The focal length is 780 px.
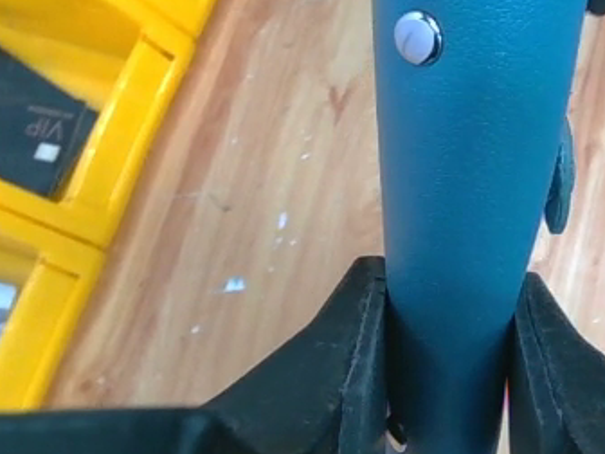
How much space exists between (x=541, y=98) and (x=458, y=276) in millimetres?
28

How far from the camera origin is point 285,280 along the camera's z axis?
1.363 ft

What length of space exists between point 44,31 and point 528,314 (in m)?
0.41

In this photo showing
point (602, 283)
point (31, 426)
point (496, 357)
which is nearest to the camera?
point (31, 426)

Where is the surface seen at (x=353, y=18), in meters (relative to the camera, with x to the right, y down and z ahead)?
(0.031, -0.122, 0.454)

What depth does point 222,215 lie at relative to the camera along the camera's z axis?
1.413ft

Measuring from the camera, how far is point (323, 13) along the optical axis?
0.46 metres

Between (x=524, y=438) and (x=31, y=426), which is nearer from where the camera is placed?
(x=31, y=426)

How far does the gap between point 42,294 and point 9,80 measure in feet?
0.45

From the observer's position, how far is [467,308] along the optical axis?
110 millimetres

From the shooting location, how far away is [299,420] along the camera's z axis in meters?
0.08

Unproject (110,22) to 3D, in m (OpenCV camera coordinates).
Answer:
(-0.095, -0.105, 0.420)

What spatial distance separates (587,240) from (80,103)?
0.28 meters

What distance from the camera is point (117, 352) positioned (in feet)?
1.37

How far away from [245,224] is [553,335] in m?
0.33

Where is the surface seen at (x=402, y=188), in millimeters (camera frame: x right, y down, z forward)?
(14, -5, 104)

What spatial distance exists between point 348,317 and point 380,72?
34 millimetres

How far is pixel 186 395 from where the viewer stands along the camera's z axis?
407 millimetres

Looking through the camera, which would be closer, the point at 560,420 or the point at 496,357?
the point at 560,420

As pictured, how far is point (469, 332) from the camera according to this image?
0.11 m

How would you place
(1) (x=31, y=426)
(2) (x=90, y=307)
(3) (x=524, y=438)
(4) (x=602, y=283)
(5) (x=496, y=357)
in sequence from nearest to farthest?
(1) (x=31, y=426), (3) (x=524, y=438), (5) (x=496, y=357), (4) (x=602, y=283), (2) (x=90, y=307)

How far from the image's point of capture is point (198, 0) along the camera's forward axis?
431mm

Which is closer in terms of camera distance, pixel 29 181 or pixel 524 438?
pixel 524 438
